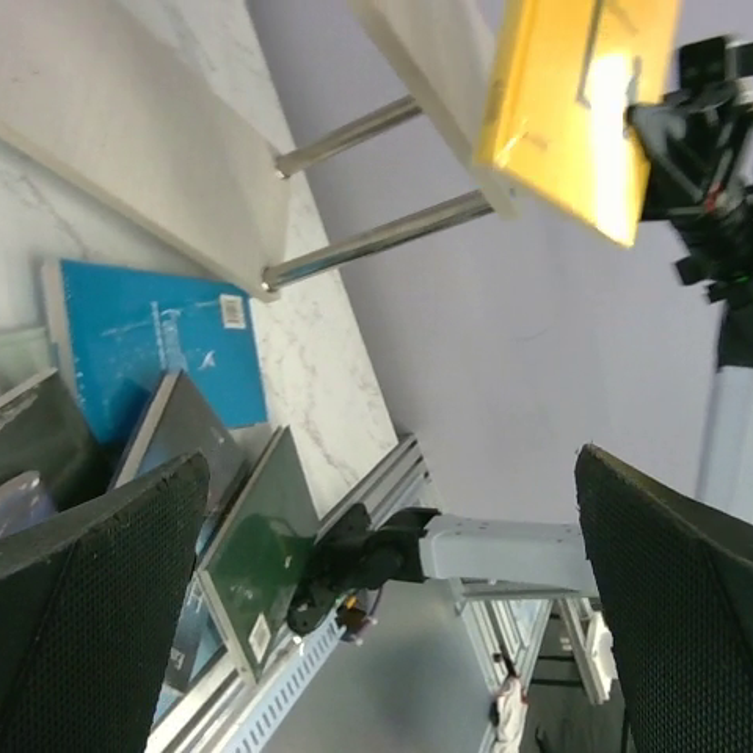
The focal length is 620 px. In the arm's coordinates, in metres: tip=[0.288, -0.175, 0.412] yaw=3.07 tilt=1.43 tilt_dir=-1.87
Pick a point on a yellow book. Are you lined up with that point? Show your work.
Yellow book: pixel (578, 61)
Where the gripper would land if lowered straight down: left of the image
Offset right in the image ≈ 0.133 m
Offset up in the image ≈ 0.251 m
Image right, in the arm's axes = (cos(yaw), sin(yaw)) = (cos(3.07), sin(3.07)) = (-0.997, 0.072)
Image up, in the arm's axes = (-sin(yaw), cos(yaw)) = (-0.072, -0.997)
Move = offset right * image right + offset up * image up = 0.133 * (-0.997, 0.072) + 0.251 * (-0.072, -0.997) = (-0.151, -0.241) m
New position = tip + move = (0.288, -0.175) + (-0.151, -0.241) = (0.137, -0.416) m
Length of the move = sqrt((-0.151)^2 + (-0.241)^2) = 0.284 m
Lined up (within 0.02 m)? 0.284 >= 0.02, so no
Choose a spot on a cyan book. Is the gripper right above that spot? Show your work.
Cyan book: pixel (124, 325)
Where the gripper would land if lowered straight down: left of the image
Offset right in the image ≈ 0.137 m
Offset up in the image ≈ 0.211 m
Image right, in the arm's axes = (cos(yaw), sin(yaw)) = (cos(3.07), sin(3.07)) = (-0.997, 0.072)
Image up, in the arm's axes = (-sin(yaw), cos(yaw)) = (-0.072, -0.997)
Move = offset right * image right + offset up * image up = 0.137 * (-0.997, 0.072) + 0.211 * (-0.072, -0.997) = (-0.152, -0.201) m
New position = tip + move = (0.288, -0.175) + (-0.152, -0.201) = (0.136, -0.376) m
Length of the move = sqrt((-0.152)^2 + (-0.201)^2) = 0.252 m
Lined up (within 0.02 m)? 0.252 >= 0.02, so no
